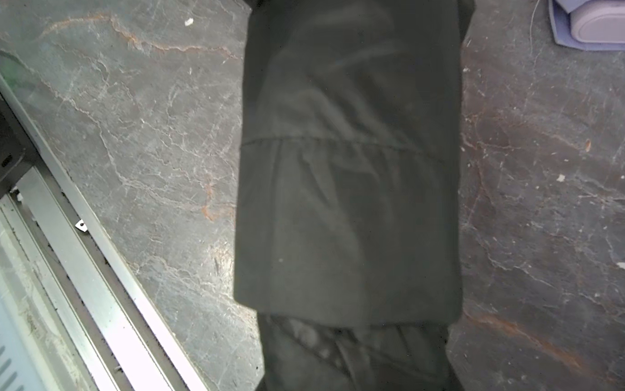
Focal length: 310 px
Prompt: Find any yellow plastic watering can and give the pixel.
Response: I'd need a view that shows the yellow plastic watering can, and this one doesn't.

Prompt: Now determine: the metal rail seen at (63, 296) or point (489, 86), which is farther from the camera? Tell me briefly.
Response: Probably the metal rail seen at (63, 296).

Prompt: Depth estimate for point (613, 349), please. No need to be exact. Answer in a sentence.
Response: I'd estimate 14 centimetres.

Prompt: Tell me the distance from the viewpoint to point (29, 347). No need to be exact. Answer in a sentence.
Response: I'd estimate 24 centimetres.

